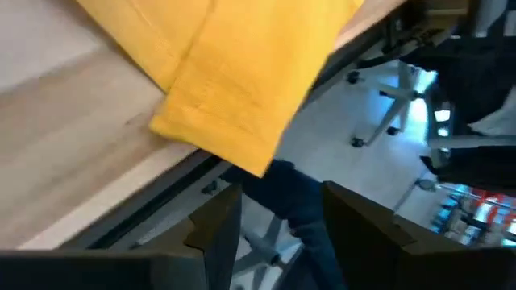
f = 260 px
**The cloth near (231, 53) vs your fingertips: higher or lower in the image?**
higher

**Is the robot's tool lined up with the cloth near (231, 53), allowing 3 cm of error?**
no

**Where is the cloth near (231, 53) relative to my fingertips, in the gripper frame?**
left by 2.3 cm, up by 5.5 cm and forward by 2.5 cm

